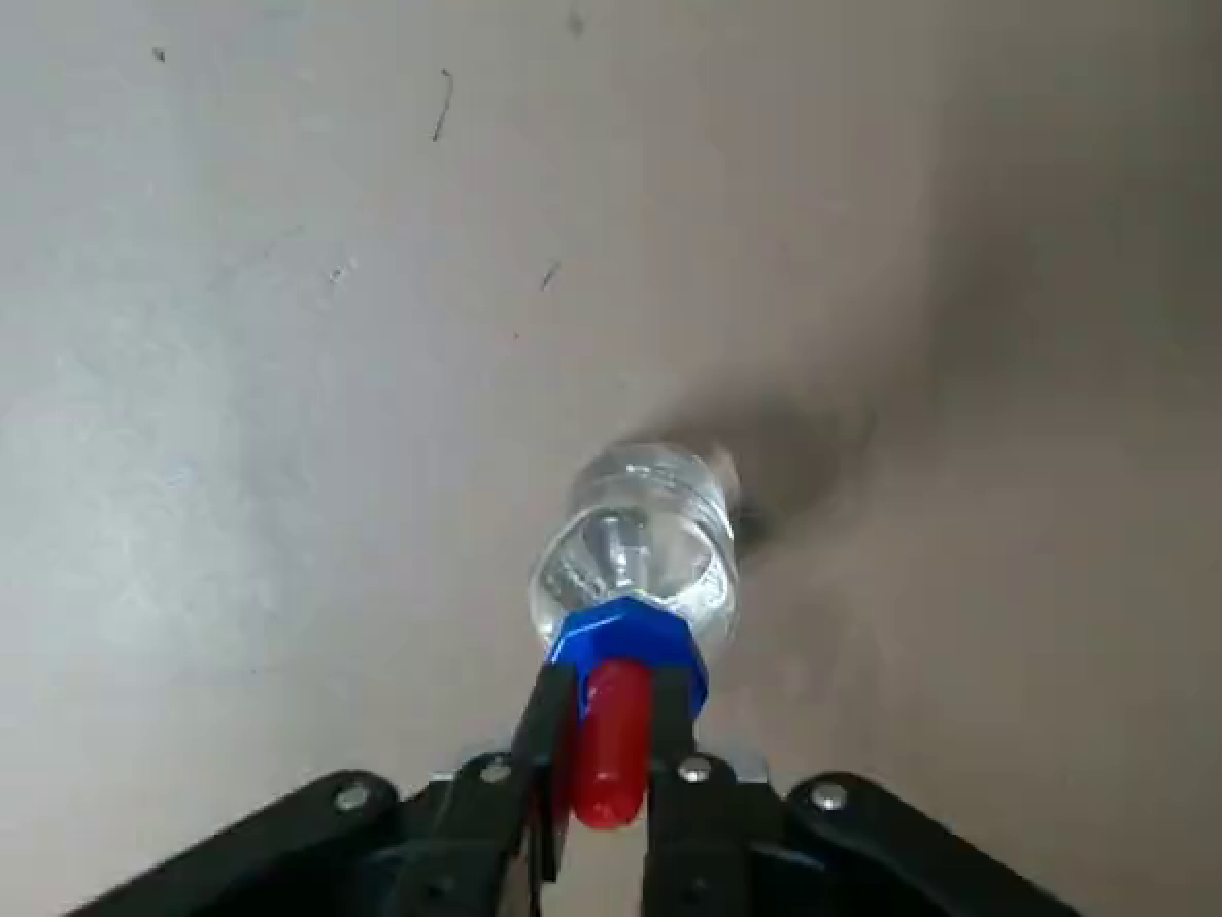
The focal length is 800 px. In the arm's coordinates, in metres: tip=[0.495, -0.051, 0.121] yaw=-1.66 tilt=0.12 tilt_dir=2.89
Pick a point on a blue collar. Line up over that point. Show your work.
Blue collar: at (625, 635)
Going straight down, the gripper lands at: (618, 705)
Offset right in the image: about 0.000 m
Offset up in the image: about 0.010 m
Image right, in the arm's axes = (cos(yaw), sin(yaw)) = (cos(-1.66), sin(-1.66)) = (-0.089, -0.996)
Image up, in the arm's axes = (-sin(yaw), cos(yaw)) = (0.996, -0.089)
Move = offset right * image right + offset up * image up = 0.000 * (-0.089, -0.996) + 0.010 * (0.996, -0.089) = (0.010, -0.001) m
New position = tip + move = (0.495, -0.051) + (0.010, -0.001) = (0.505, -0.052) m
Distance to move = sqrt(0.010^2 + (-0.001)^2) = 0.010 m
Lined up to begin with (within 0.02 m)? 0.010 < 0.02, so yes
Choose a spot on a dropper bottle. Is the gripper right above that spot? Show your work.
Dropper bottle: at (664, 514)
Going straight down, the gripper lands at: (618, 705)
Offset right in the image: about 0.008 m
Offset up in the image: about 0.017 m
Image right, in the arm's axes = (cos(yaw), sin(yaw)) = (cos(-1.66), sin(-1.66)) = (-0.089, -0.996)
Image up, in the arm's axes = (-sin(yaw), cos(yaw)) = (0.996, -0.089)
Move = offset right * image right + offset up * image up = 0.008 * (-0.089, -0.996) + 0.017 * (0.996, -0.089) = (0.016, -0.009) m
New position = tip + move = (0.495, -0.051) + (0.016, -0.009) = (0.511, -0.060) m
Distance to move = sqrt(0.016^2 + (-0.009)^2) = 0.018 m
Lined up (within 0.02 m)? 0.018 < 0.02, so yes
